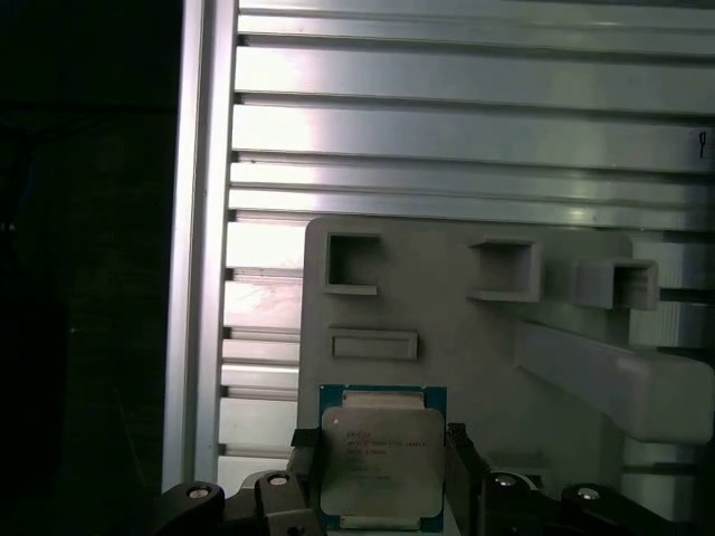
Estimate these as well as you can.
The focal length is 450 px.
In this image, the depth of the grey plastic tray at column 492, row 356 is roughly 293 mm.
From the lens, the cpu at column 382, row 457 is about 151 mm away.
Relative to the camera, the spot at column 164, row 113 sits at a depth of 1135 mm.
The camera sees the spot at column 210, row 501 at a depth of 100 mm.
